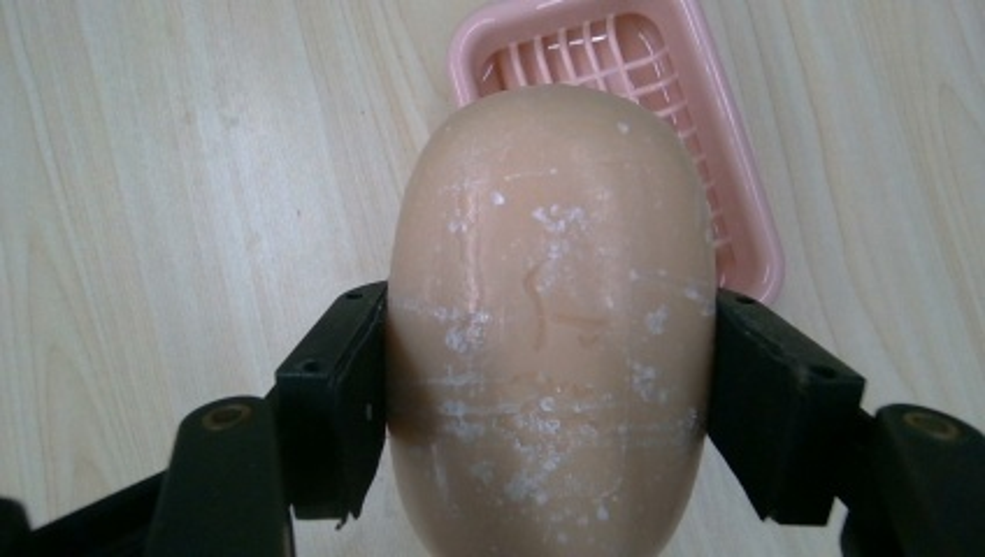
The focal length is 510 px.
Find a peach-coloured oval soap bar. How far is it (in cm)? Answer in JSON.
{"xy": [551, 307], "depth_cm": 7.2}
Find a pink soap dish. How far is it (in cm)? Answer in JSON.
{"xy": [623, 47], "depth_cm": 17.0}
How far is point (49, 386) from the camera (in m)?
0.19
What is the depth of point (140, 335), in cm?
19.0
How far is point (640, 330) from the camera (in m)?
0.07
